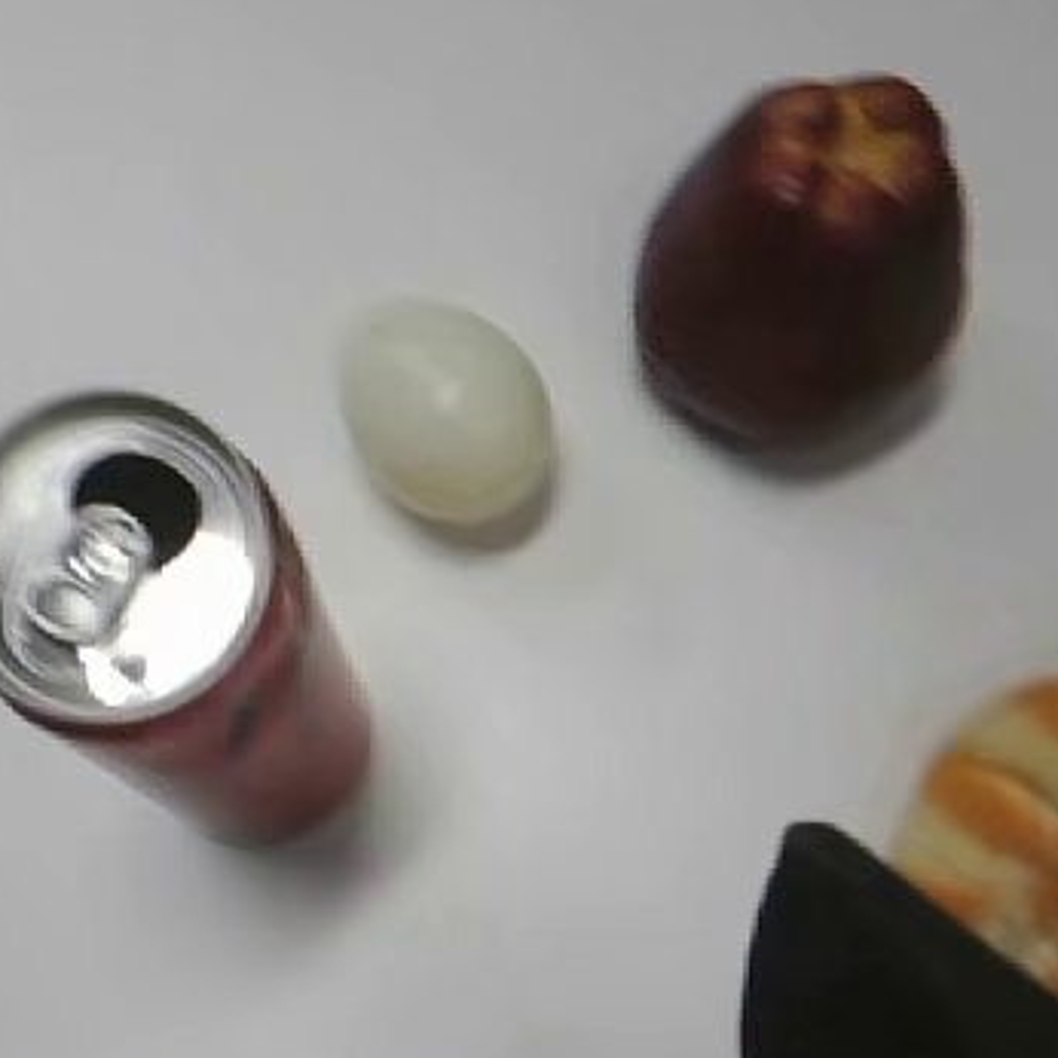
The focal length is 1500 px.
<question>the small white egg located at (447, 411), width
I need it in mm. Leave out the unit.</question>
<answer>45</answer>
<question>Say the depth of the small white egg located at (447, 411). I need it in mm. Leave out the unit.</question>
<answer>318</answer>
